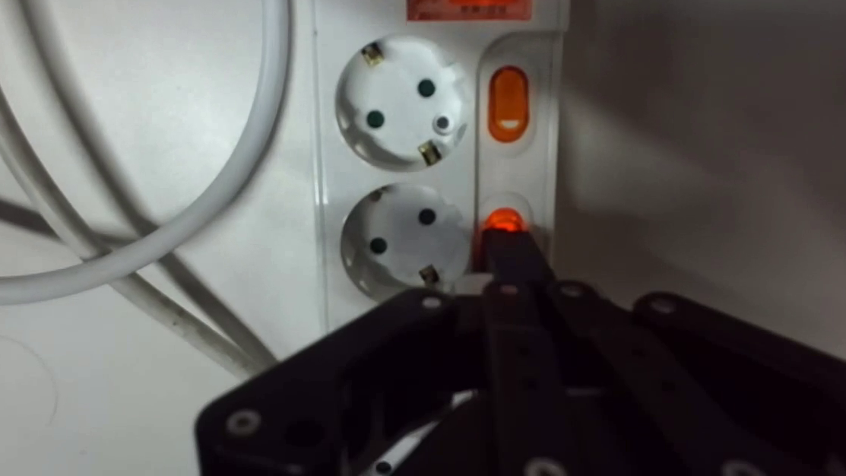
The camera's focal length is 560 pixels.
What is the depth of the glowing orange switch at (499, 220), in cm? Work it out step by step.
Actual size ≈ 1.1 cm
Opposite edges: (485, 220), (523, 220)
Size in pixels = 523 − 485 = 38 px
Depth = focal length × actual size / size in pixels = 560 × 1.1 / 38 = 16.2 cm
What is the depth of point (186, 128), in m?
0.191
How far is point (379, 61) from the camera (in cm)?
16.1
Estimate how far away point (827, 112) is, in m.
0.201
